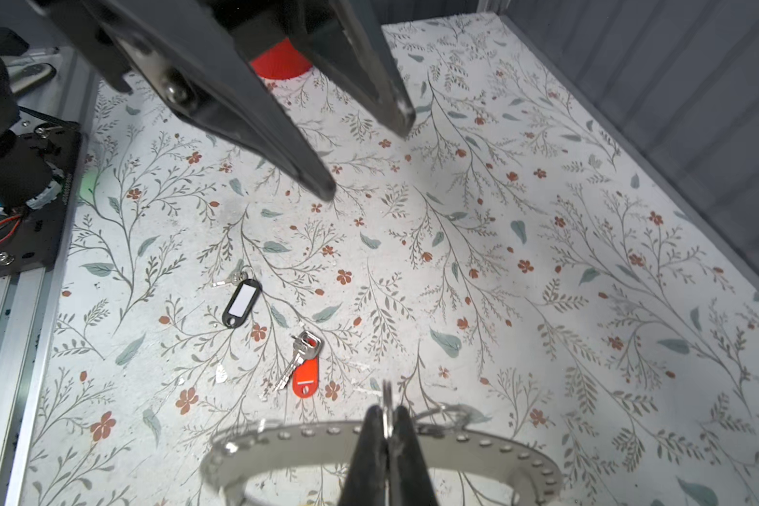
In this image, should the gripper shift left or right to narrow the gap between itself and the orange-red tag at pixel (305,376)?
left
Does the distance from the fingertips to the white insert at pixel (242,302), in a straight line, come to at most 60 cm? Reply YES or NO.
YES
